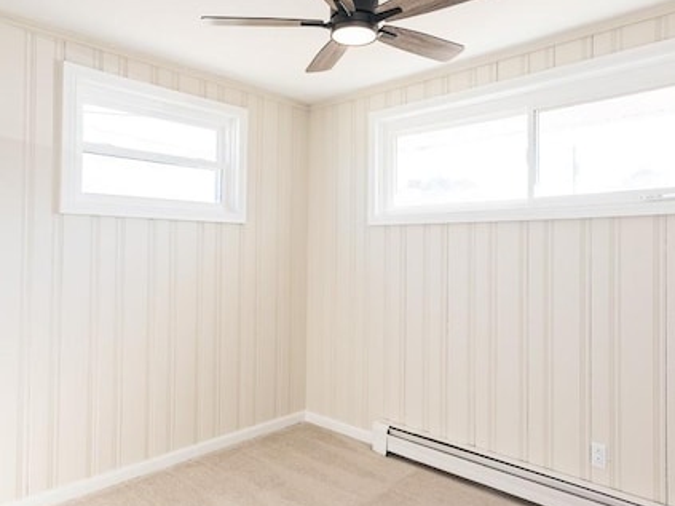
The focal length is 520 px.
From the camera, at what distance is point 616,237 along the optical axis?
251 cm

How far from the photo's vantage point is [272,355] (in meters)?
3.85

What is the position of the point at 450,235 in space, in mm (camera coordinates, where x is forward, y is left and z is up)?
(3180, -698, 108)

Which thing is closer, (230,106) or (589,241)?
(589,241)

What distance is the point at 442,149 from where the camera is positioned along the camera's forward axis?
3.34 m

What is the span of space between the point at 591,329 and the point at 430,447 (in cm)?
121

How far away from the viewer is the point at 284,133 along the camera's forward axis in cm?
393

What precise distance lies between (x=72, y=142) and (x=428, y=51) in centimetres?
192

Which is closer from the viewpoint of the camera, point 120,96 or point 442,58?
point 442,58

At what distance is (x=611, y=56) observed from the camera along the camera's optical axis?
2517 mm

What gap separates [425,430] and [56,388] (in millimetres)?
2131

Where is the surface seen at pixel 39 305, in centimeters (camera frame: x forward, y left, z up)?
(274, 152, -27)

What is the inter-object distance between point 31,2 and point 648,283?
316 centimetres

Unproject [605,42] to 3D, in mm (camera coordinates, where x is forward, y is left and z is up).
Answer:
(2552, -1336, 1048)

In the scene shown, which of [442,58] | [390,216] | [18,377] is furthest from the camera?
[390,216]

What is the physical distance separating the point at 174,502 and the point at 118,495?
1.09 ft

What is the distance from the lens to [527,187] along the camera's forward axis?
9.45 ft

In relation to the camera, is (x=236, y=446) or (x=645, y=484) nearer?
(x=645, y=484)

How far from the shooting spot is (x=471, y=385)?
3070 millimetres

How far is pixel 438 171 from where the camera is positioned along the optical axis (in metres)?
3.36

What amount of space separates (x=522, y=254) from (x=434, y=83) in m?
1.23

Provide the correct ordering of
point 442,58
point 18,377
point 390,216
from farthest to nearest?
1. point 390,216
2. point 18,377
3. point 442,58

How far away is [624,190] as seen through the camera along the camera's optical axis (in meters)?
2.52
